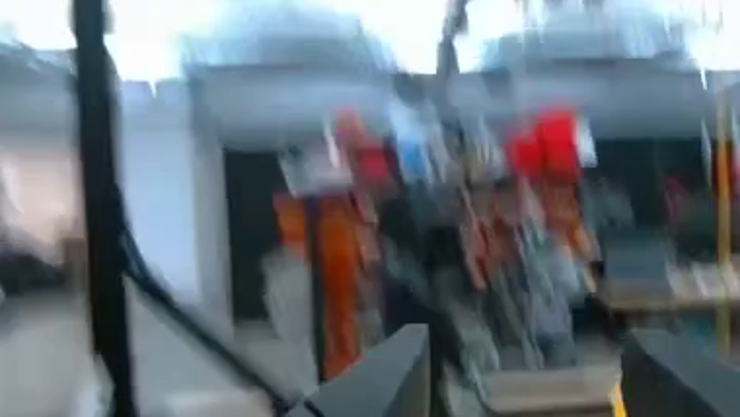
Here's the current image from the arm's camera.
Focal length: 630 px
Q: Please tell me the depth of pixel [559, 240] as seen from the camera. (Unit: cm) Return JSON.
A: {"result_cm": 235.6}
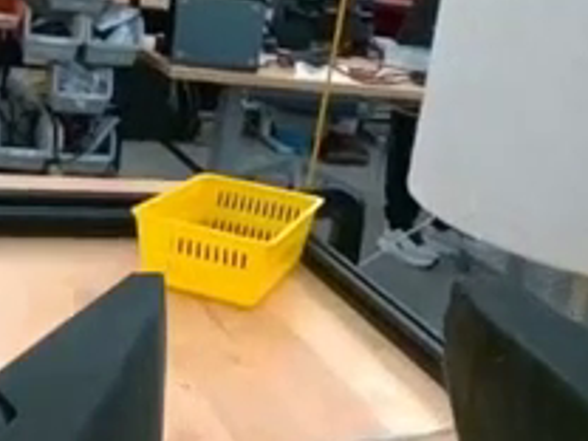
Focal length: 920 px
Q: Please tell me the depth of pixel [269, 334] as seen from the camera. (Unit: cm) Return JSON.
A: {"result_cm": 63.6}
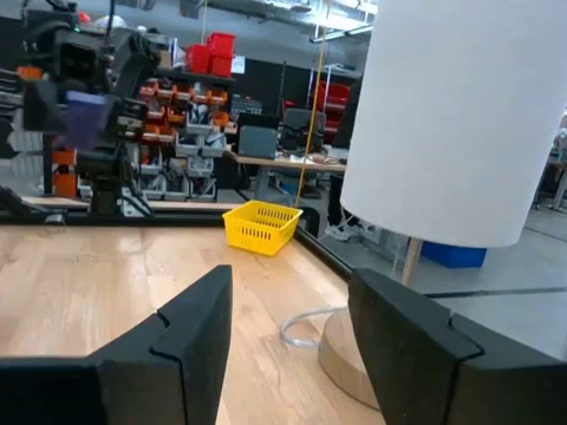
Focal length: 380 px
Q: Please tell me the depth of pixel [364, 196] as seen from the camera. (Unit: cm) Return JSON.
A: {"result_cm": 32.4}
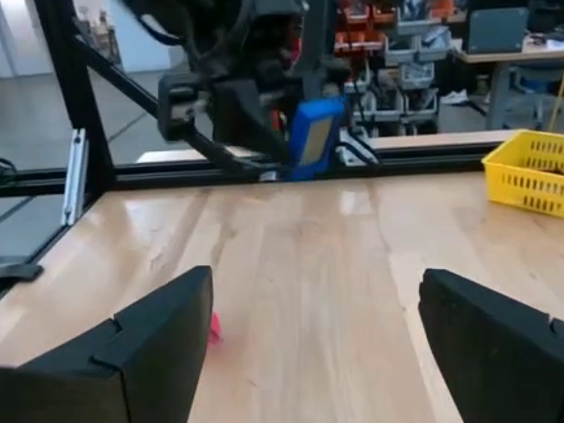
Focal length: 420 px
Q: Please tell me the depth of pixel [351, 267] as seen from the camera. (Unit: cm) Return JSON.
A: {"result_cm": 44.3}
